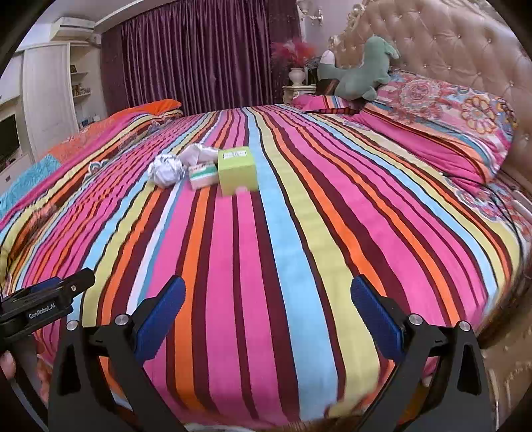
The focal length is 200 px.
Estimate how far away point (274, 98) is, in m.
2.48
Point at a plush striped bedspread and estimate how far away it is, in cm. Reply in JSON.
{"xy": [268, 342], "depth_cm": 13.9}
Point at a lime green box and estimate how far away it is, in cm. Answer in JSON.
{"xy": [237, 170], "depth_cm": 28.2}
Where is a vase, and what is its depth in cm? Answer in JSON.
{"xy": [296, 74], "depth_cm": 169.9}
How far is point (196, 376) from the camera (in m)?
0.12
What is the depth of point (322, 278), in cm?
17.9
